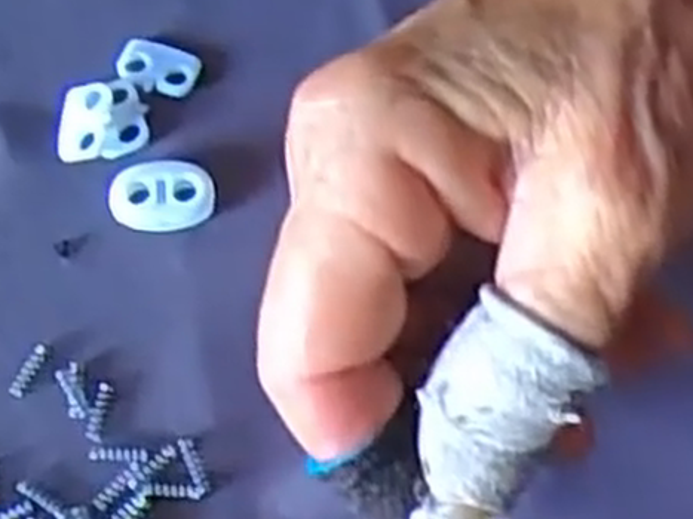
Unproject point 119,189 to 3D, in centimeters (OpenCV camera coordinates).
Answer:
(-5.0, -1.6, 25.7)

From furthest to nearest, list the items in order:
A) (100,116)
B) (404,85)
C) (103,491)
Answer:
(100,116) → (103,491) → (404,85)

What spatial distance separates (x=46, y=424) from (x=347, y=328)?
0.090 meters

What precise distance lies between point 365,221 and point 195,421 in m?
0.085

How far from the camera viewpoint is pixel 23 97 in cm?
26.7

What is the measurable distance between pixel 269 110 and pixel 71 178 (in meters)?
0.047

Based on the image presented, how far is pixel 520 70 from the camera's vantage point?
6.97 inches

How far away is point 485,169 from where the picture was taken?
0.602ft

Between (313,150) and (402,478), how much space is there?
0.054 m

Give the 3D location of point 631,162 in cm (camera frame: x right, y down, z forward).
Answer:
(4.2, -1.5, 17.4)

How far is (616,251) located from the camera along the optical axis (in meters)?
0.174

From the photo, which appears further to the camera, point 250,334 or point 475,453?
point 250,334

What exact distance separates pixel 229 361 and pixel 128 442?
0.089 ft

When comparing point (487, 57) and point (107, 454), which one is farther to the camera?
point (107, 454)

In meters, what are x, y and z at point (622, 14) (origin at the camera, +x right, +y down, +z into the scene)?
(0.043, -0.038, 0.179)

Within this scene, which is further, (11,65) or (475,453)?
(11,65)

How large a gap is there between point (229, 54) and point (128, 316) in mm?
69

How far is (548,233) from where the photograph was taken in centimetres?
17.7

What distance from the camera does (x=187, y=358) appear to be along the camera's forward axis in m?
0.250

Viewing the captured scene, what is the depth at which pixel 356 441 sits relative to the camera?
0.187m

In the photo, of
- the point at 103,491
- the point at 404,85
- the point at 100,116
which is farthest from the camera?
the point at 100,116

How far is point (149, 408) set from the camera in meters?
0.246

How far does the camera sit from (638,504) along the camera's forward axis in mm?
247
